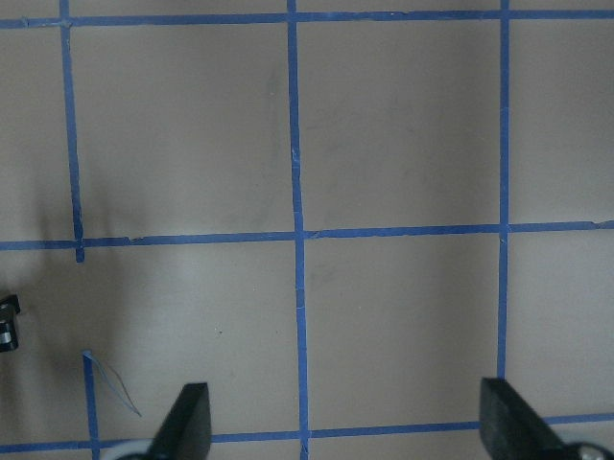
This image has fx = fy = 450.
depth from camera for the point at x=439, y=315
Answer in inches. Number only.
20.7
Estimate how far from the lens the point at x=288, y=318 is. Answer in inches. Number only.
20.4
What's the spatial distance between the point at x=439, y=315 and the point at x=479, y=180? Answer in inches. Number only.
6.5
